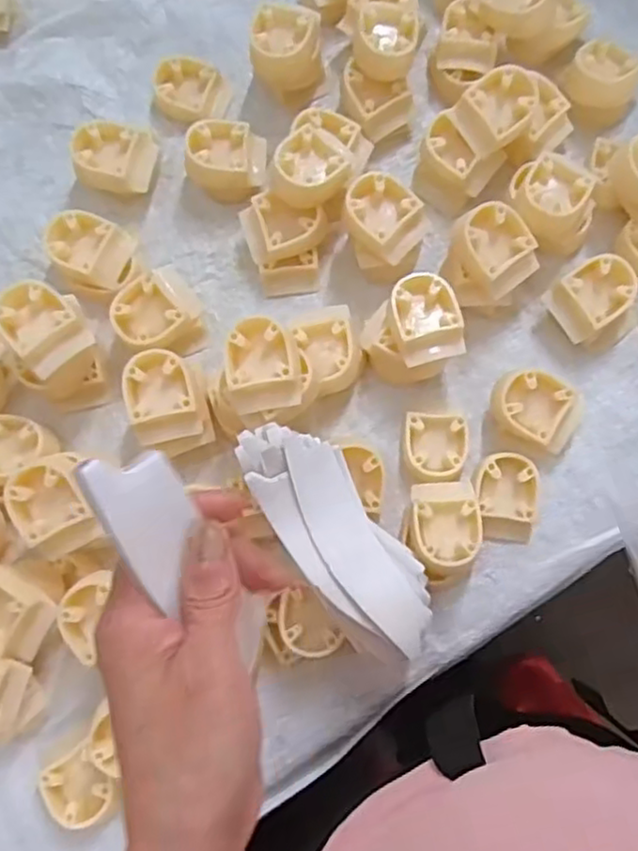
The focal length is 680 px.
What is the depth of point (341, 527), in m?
0.411
